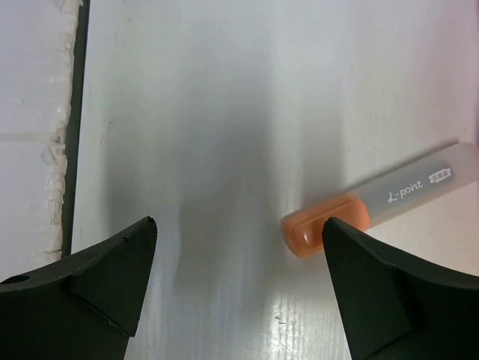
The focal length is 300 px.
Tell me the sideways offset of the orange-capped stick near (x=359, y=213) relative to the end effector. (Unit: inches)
2.6 in right
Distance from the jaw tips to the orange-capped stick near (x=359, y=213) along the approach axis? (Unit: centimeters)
1.0 cm
